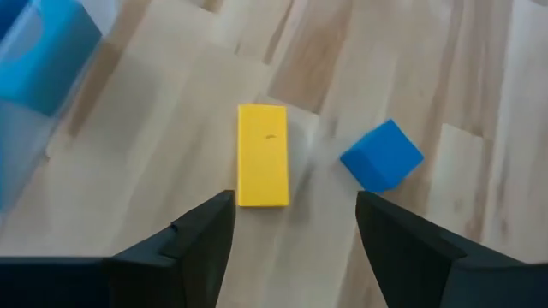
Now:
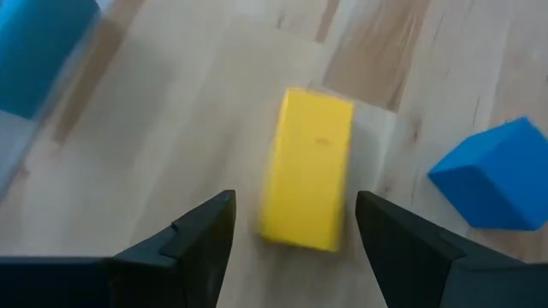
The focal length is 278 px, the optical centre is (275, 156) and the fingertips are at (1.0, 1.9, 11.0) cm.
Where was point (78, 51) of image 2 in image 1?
[85, 67]
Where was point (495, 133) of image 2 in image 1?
[377, 127]
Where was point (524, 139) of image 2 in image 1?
[390, 132]
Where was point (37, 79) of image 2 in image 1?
[59, 89]
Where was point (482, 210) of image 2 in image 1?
[370, 180]
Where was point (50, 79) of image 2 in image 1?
[67, 89]
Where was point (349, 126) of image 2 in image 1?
[286, 125]
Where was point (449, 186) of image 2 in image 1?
[352, 164]
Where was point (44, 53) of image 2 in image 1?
[65, 70]
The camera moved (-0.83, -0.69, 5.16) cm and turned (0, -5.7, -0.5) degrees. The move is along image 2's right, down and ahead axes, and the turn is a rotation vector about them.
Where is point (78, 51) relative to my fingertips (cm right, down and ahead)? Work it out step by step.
In image 1: (85, 67)
Lens distortion: small
Without the rotation = (85, 67) rotated by (0, 5.7, 0.5) degrees = (124, 71)
Shift in x = 124 − 78 = 46 px
Pixels from centre = 124 − 275 = -151 px
Depth = (focal length × move right − pixels from centre × move ahead) / shift = (278 × (-0.83) − (-151) × 5.16) / 46 = (-230.74 − (-779.16)) / 46 = 548.42 / 46 = 11.9 cm
Right of the camera ≈ -8.6 cm
Down from the camera ≈ -4.5 cm
Offset = (right, down, depth) − fingertips = (-8.6, -4.5, 11.9) − (1.0, 1.9, 11.0) = (-9.6, -6.4, 0.9) cm
Between the fingers? no
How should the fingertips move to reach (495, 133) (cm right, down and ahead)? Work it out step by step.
In image 1: (377, 127)
Lens distortion: small
Without the rotation = (377, 127) rotated by (0, 5.7, 0.5) degrees = (410, 127)
Shift in x = 410 − 495 = -85 px
Pixels from centre = 410 − 275 = 135 px
Depth = (focal length × move right − pixels from centre × move ahead) / shift = (278 × (-0.83) − 135 × 5.16) / (-85) = (-230.74 − 696.6) / (-85) = -927.34 / (-85) = 10.9 cm
Right of the camera = (x − centre x) × depth / focal length = (495 − 275) × 10.9 / 278 = 8.6 cm
Down from the camera = (y − centre y) × depth / focal length = (133 − 156) × 10.9 / 278 = -0.9 cm
Offset = (right, down, depth) − fingertips = (8.6, -0.9, 10.9) − (1.0, 1.9, 11.0) = (7.6, -2.8, -0.1) cm
Between the fingers? no
